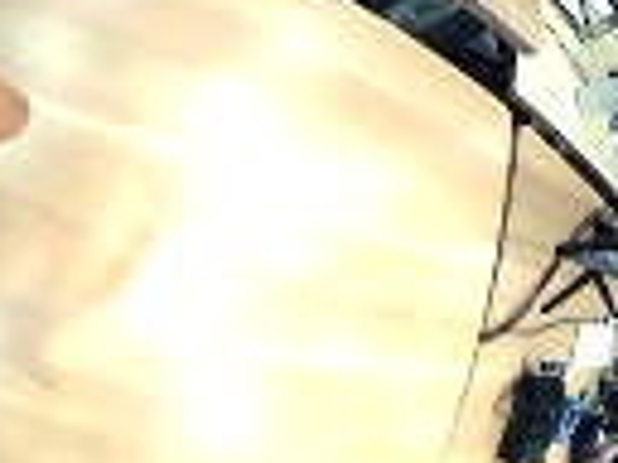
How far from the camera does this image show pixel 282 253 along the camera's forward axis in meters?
0.373

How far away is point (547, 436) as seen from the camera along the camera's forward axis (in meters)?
0.591

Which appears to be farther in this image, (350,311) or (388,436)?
(388,436)

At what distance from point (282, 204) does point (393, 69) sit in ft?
0.763

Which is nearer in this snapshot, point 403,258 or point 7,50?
point 7,50

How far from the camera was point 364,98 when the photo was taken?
0.410 metres

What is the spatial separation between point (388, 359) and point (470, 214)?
22.7cm

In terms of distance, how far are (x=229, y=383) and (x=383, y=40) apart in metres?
0.442

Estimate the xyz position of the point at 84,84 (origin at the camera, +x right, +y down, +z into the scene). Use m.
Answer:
(-0.212, -0.134, 0.286)

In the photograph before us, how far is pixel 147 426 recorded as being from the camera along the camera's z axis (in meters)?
0.317

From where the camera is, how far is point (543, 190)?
25.34 inches

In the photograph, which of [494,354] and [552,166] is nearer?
[494,354]

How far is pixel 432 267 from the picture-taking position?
45.6cm

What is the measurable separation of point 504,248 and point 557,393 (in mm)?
332

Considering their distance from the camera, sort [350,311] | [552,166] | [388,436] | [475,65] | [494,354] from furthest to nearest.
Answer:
[475,65] > [552,166] > [494,354] > [388,436] > [350,311]

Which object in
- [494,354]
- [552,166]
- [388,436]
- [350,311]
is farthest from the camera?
[552,166]

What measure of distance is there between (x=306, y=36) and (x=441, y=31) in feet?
3.064

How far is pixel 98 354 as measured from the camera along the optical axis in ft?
0.985

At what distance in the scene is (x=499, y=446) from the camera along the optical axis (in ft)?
1.992

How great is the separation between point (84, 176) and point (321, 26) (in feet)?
1.011

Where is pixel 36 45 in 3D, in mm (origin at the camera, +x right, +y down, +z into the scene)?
(-263, -171, 262)

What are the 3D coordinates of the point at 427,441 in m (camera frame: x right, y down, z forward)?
(0.166, 0.299, 0.465)

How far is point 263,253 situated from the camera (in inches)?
14.33
